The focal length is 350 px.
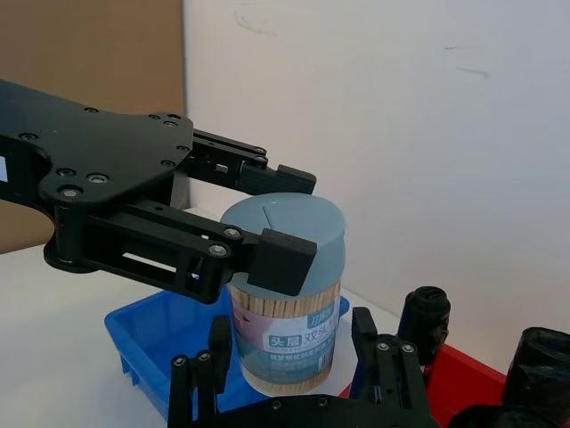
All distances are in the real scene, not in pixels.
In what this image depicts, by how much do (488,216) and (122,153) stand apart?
1.347ft

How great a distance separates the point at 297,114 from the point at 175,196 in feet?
1.525

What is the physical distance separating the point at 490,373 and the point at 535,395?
10.3cm

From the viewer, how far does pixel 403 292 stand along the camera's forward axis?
1.694 ft

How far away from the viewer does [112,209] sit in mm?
112

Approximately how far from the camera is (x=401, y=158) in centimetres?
46.8

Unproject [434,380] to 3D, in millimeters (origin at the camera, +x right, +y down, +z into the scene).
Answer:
(170, 187, 392)

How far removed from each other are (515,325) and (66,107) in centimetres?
49.1

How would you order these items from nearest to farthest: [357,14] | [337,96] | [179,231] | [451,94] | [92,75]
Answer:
[179,231], [451,94], [357,14], [337,96], [92,75]

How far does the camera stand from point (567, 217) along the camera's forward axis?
35.6cm

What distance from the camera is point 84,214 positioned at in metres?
0.105

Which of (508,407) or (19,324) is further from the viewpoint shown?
(19,324)

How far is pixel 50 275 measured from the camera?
1.862ft

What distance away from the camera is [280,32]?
1.833 feet

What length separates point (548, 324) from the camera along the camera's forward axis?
39.2 centimetres

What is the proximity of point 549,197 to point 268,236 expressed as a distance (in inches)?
15.10

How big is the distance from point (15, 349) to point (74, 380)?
0.335ft

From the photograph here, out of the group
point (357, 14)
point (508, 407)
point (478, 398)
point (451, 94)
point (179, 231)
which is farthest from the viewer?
point (357, 14)

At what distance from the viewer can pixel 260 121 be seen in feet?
2.096

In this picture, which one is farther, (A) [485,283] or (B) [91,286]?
(B) [91,286]

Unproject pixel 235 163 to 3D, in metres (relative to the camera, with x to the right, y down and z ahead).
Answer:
(-0.023, -0.024, 0.167)

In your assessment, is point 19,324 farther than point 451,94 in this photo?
Yes

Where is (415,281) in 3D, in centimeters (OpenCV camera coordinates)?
(18.7, 9.5, 49.7)
